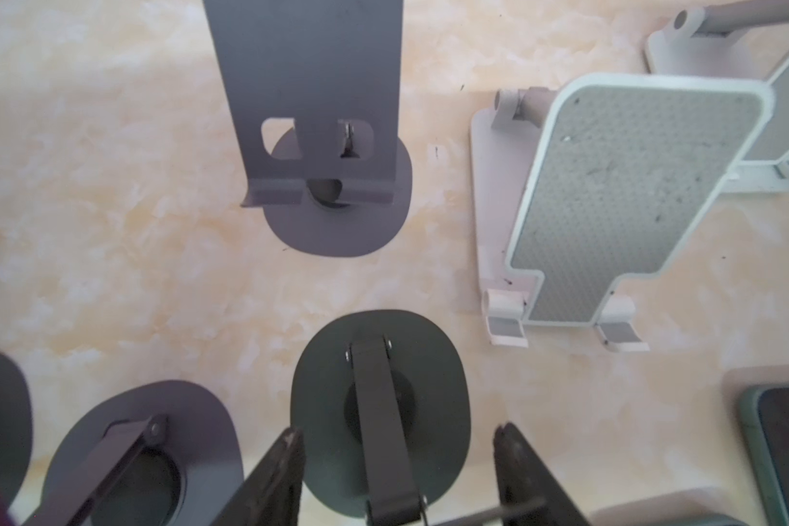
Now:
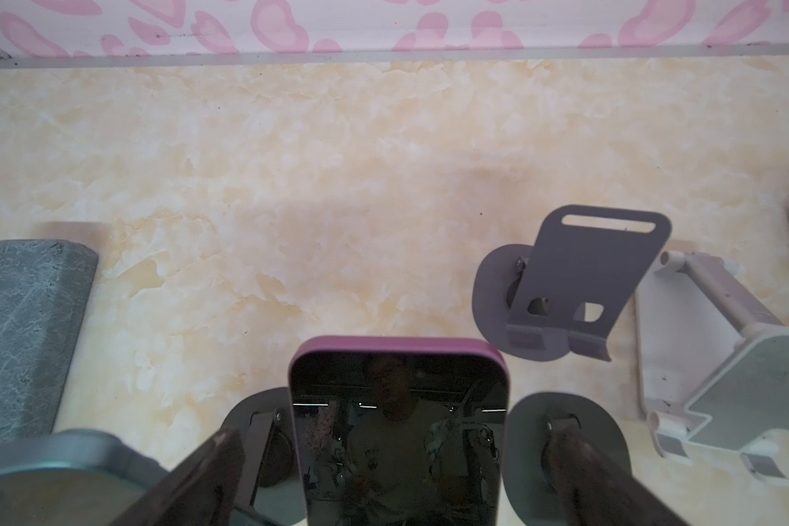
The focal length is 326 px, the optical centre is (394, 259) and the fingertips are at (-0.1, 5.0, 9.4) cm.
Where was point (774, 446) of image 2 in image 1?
[629, 306]
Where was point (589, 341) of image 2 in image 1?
[371, 191]
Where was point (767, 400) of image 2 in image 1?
[598, 225]
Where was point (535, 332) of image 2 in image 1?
[294, 189]
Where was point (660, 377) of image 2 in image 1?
[499, 250]
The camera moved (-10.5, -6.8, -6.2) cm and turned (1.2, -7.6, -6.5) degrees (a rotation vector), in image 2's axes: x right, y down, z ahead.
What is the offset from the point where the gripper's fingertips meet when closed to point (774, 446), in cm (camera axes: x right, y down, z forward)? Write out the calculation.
Match in image 1: (629, 306)
Lens distortion: small, but non-square pixels can throw off triangulation
Depth by eye ≈ 19.1 cm
Right of the camera ≈ 22.4 cm
Down from the camera ≈ 10.3 cm
Offset = (right, down, depth) - fingertips = (22.4, 10.3, 19.1) - (-0.1, 5.0, 9.4) = (22.5, 5.3, 9.7) cm
Between the fingers? no
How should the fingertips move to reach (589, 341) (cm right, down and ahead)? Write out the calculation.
Match in image 1: (371, 191)
Lens distortion: small
Without the rotation = (371, 191) rotated by (-1.2, 7.6, 6.5) degrees = (422, 198)
Disparity in x = 422 - 589 = -167 px
Pixels from centre = 422 - 394 = 28 px
Depth = (focal length * move right - pixels from centre * move ahead) / disparity = (326 * (-10.5) - 28 * (-6.2)) / (-167) = (-3423 - (-173.6)) / (-167) = -3249.4 / (-167) = 19.5 cm
Right of the camera ≈ 11.7 cm
Down from the camera ≈ 4.6 cm
Offset = (right, down, depth) - fingertips = (11.7, 4.6, 19.5) - (-0.1, 5.0, 9.4) = (11.8, -0.4, 10.1) cm
Between the fingers? no
